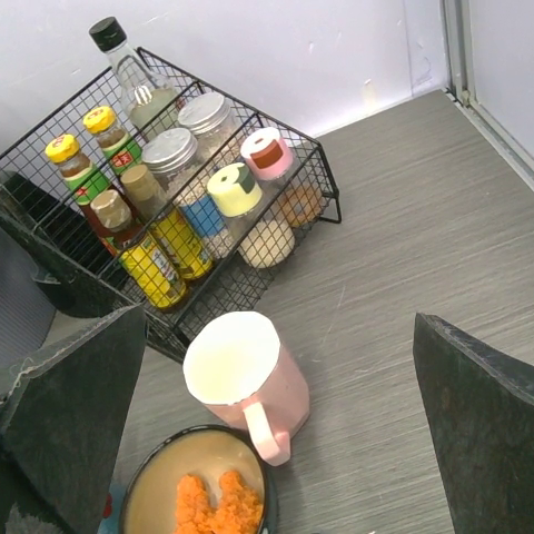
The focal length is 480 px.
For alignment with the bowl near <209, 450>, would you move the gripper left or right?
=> Left
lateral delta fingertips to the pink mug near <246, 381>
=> Left by 0.027 m
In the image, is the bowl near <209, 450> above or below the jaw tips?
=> Below
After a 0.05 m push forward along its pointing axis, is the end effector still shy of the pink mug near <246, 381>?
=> Yes
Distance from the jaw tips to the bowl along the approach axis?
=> Roughly 0.058 m
